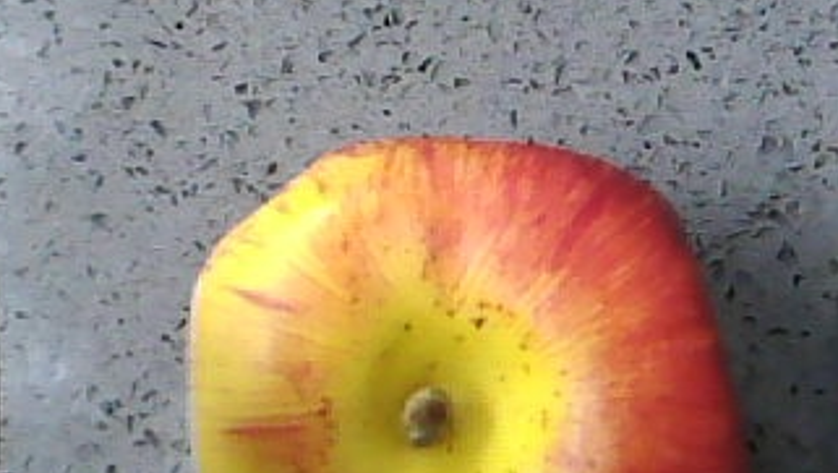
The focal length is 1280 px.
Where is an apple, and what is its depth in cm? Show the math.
Position in the image: (465, 416)
Opposite edges: (194, 424), (740, 424)
Size in pixels = 740 - 194 = 546 px
Actual size ≈ 5.5 cm
Depth = focal length × actual size / size in pixels = 1280 × 5.5 / 546 = 12.9 cm
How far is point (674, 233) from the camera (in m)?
0.138
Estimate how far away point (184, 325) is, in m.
0.194
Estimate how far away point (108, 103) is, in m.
0.202
